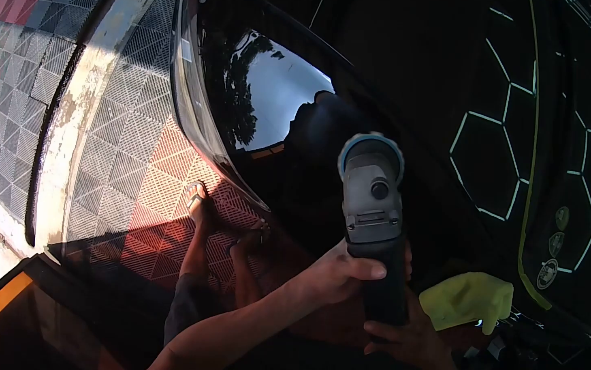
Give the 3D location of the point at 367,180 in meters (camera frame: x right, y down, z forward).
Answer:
(0.071, -0.005, 0.238)

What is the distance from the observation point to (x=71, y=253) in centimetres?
101.2

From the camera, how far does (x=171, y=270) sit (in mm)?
1125

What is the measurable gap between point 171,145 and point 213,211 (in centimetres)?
35.6

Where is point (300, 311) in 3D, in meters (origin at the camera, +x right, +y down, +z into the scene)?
(0.009, 0.165, 0.296)

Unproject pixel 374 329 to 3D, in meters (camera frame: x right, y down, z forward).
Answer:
(0.105, 0.182, 0.268)

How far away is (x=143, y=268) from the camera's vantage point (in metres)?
1.105

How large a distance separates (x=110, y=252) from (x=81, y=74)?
101.3cm

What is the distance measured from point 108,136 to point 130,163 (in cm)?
19.4

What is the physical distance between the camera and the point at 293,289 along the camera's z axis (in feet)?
0.976

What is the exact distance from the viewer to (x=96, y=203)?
3.275 ft

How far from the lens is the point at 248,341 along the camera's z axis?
11.03 inches

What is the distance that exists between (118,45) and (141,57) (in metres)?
0.197

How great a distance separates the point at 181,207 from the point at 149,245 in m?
0.296

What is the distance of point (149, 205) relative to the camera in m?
1.048

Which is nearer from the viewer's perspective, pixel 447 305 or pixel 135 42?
pixel 447 305

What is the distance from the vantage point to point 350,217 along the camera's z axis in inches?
9.69

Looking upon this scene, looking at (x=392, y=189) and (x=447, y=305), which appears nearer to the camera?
(x=392, y=189)

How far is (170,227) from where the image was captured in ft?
3.558

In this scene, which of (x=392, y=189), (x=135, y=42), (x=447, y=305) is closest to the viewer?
(x=392, y=189)

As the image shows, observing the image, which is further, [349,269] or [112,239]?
[112,239]

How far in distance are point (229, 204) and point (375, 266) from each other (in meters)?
0.950

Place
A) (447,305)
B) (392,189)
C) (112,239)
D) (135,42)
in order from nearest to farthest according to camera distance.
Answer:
(392,189), (447,305), (135,42), (112,239)
